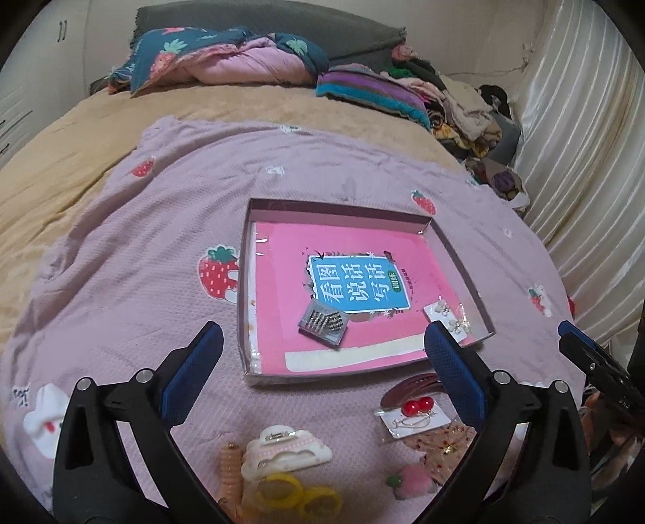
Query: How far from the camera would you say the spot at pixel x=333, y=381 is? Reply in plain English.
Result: The spot at pixel x=333, y=381 sits about 0.216 meters away.
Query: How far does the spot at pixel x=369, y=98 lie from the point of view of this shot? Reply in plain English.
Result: It's about 0.966 meters away.
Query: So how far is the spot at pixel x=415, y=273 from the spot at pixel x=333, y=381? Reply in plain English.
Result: About 0.201 meters apart.
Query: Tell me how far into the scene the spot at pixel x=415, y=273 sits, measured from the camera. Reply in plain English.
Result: Estimated at 0.342 meters.
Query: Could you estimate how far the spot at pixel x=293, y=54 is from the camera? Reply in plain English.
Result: The spot at pixel x=293, y=54 sits about 0.887 meters away.
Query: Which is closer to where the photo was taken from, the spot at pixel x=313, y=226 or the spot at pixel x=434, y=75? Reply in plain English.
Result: The closer one is the spot at pixel x=313, y=226.
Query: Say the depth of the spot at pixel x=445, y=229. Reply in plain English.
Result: 0.444 meters, roughly.
